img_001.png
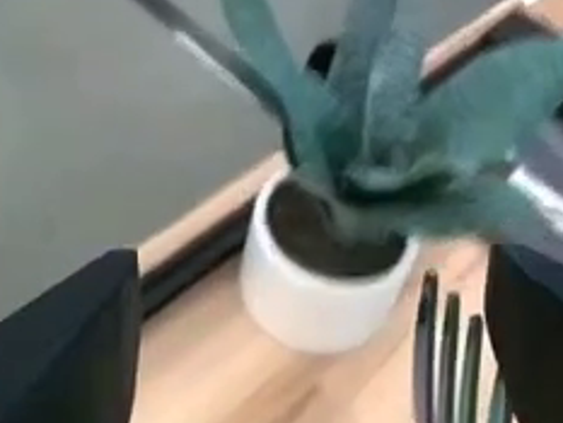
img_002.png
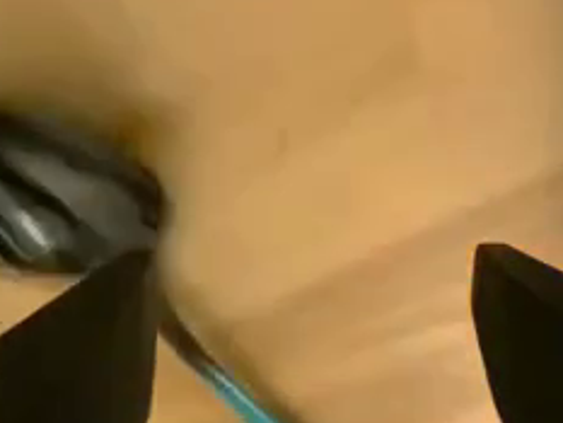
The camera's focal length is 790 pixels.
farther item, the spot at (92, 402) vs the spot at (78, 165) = The spot at (78, 165)
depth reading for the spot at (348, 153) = 6.5 inches
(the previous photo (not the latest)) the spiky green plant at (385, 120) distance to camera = 15.8 inches
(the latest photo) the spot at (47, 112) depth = 6.0 inches
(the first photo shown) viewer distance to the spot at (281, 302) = 18.3 inches
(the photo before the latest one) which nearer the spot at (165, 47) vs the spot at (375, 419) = The spot at (375, 419)
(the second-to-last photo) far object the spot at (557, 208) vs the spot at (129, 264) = The spot at (557, 208)
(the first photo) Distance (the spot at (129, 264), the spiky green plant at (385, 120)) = 12.4 inches
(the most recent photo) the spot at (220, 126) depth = 6.3 inches
